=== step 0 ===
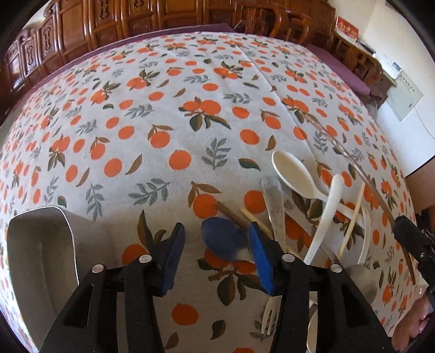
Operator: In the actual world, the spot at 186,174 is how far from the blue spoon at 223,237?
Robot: 2.5 in
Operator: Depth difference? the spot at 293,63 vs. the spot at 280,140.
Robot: 4.1 in
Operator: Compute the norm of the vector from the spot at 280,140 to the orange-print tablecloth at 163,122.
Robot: 5.2 in
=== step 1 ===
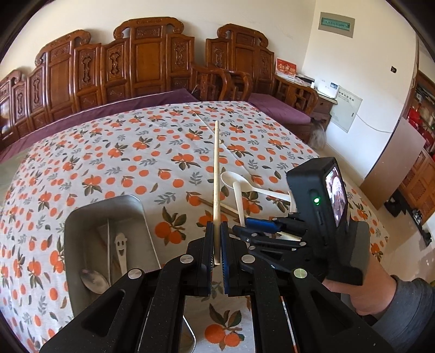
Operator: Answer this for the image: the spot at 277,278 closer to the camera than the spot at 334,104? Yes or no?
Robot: Yes
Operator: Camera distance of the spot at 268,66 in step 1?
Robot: 49.1 in
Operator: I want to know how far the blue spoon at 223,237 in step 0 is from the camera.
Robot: 4.7 in
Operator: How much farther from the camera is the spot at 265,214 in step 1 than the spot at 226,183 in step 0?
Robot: 5.1 in
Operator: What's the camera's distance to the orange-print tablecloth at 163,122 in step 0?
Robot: 6.6 in
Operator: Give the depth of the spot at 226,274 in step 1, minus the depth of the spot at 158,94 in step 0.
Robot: -4.5 in
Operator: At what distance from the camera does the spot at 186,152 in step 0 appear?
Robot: 6.1 in
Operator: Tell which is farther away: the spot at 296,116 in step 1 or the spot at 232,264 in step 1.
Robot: The spot at 296,116 in step 1
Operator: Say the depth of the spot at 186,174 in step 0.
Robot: 5.7 in
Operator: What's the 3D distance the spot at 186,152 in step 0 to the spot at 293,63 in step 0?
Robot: 13.4 in
